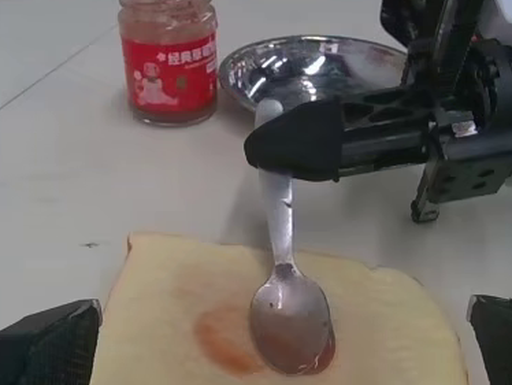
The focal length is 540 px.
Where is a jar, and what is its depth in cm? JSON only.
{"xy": [167, 21], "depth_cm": 30.1}
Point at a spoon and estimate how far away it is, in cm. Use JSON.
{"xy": [289, 315], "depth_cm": 19.6}
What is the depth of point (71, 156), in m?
0.316
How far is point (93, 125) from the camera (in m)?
0.346
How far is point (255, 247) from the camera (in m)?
0.255
